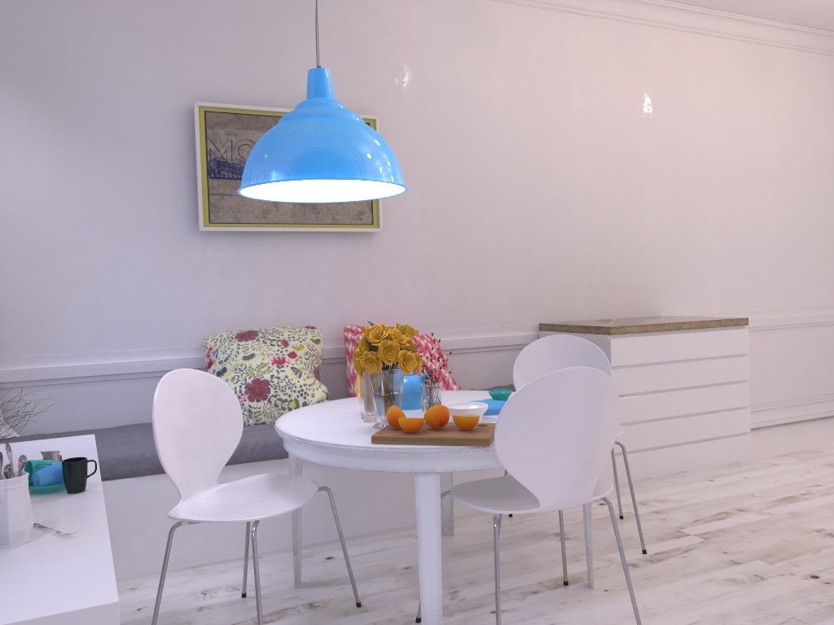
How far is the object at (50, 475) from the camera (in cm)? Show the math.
Opposite edges: (32, 476), (63, 476)
True size ≈ 7.5 cm
Size in the image = 63 − 32 = 31 px
Focal length ≈ 720 px
Depth = focal length × true size / size in the image = 720 × 7.5 / 31 = 174.2 cm
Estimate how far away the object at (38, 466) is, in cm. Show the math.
Opposite edges: (24, 470), (61, 470)
True size ≈ 9.2 cm
Size in the image = 61 − 24 = 37 px
Depth = focal length × true size / size in the image = 720 × 9.2 / 37 = 179.0 cm
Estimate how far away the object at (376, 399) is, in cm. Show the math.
Opposite edges: (381, 371), (382, 427)
True size ≈ 19.3 cm
Size in the image = √((382 − 381)² + (427 − 371)²) = 56 px
Depth = focal length × true size / size in the image = 720 × 19.3 / 56 = 248.1 cm
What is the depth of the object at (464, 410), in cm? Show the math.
Opposite edges: (446, 406), (487, 408)
True size ≈ 13.7 cm
Size in the image = √((487 − 446)² + (408 − 406)²) = 41 px
Depth = focal length × true size / size in the image = 720 × 13.7 / 41 = 240.6 cm
